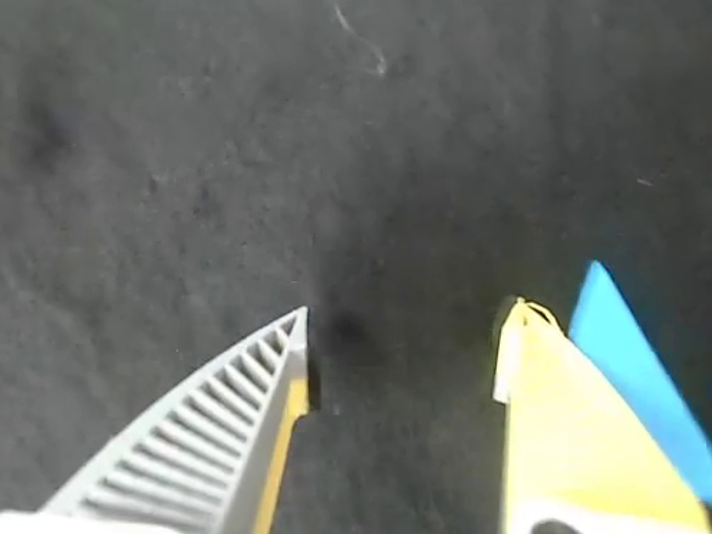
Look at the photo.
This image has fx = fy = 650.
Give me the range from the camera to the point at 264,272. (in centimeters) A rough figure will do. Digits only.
13

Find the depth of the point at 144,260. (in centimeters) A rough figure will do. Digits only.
13

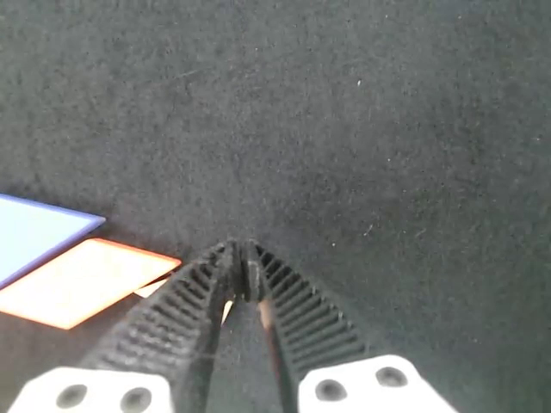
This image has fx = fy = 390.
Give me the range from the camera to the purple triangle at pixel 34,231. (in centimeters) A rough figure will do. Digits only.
15

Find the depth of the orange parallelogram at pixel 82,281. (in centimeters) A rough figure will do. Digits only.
15

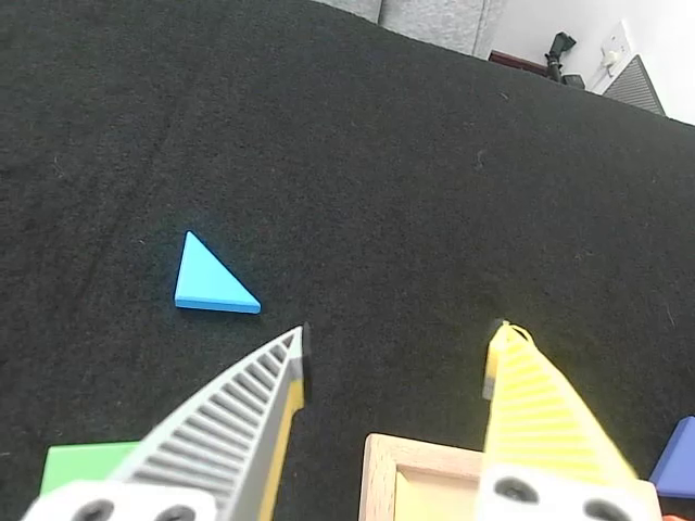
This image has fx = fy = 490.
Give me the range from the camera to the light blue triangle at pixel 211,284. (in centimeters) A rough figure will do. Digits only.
20

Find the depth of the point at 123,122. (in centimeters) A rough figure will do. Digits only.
25

